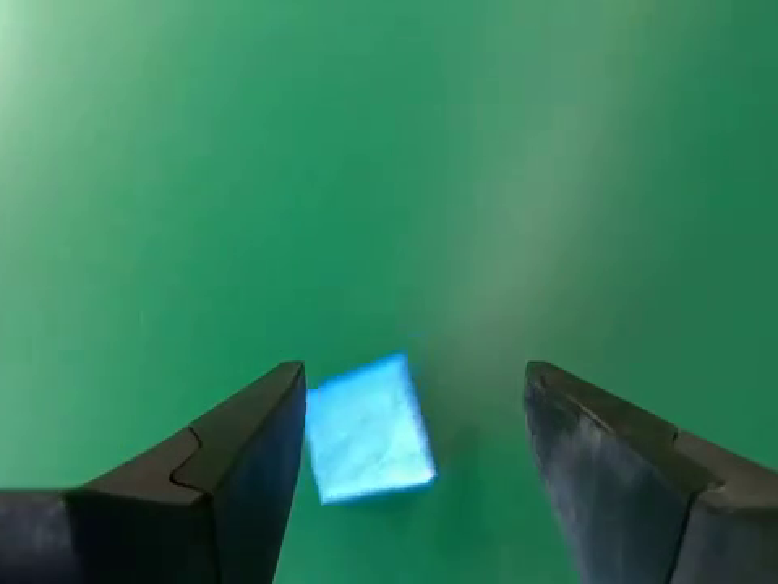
The in-plane displacement between the gripper axis and the small blue block at (370, 429) amounts to 1 cm to the left and 2 cm down.
The depth of the small blue block at (370, 429) is 13 cm.
